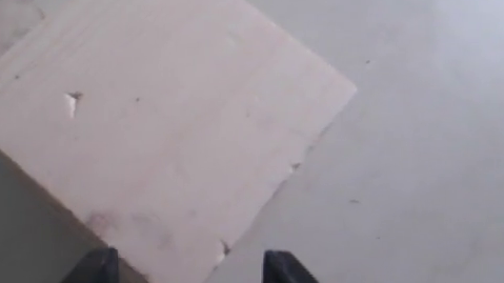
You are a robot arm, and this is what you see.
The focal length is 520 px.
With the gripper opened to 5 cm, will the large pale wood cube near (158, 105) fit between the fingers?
no

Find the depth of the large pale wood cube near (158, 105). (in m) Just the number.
0.143

